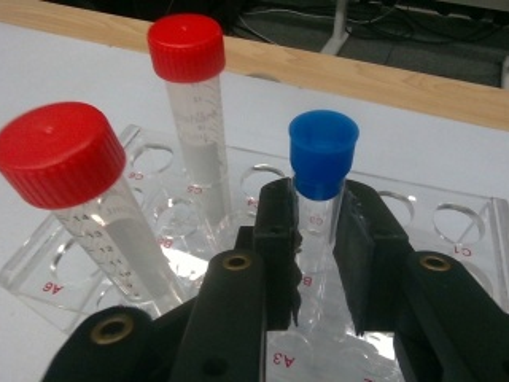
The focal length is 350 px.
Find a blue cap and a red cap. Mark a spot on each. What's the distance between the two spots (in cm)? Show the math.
Blue cap: at (322, 131), depth ≈ 6.8 cm
Red cap: at (58, 152), depth ≈ 6.1 cm
Gap in the image plane ≈ 4.8 cm
Depth gap = 6.8 − 6.1 = 0.7 cm
Distance = √(gap in the image plane² + depth gap²) = √(4.8² + 0.7²) = 4.9 cm
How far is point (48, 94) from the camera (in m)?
0.291
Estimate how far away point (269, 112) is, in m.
0.276
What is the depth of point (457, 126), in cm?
26.6
